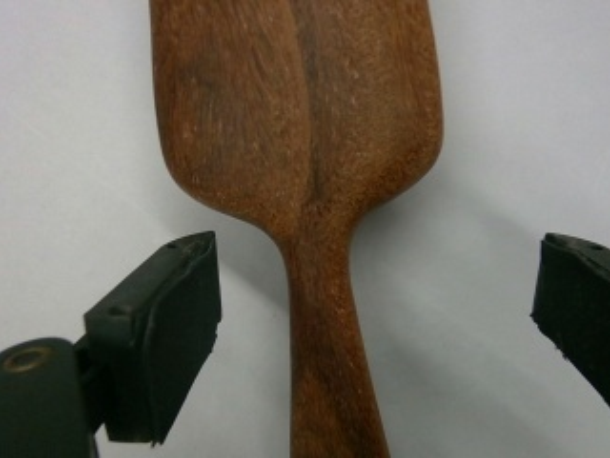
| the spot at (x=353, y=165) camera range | 10.8 centimeters. |
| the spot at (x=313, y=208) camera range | 10.7 centimeters. |
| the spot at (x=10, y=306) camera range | 14.3 centimeters. |
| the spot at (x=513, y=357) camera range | 12.8 centimeters. |
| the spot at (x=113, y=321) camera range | 6.3 centimeters. |
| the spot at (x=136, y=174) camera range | 15.2 centimeters. |
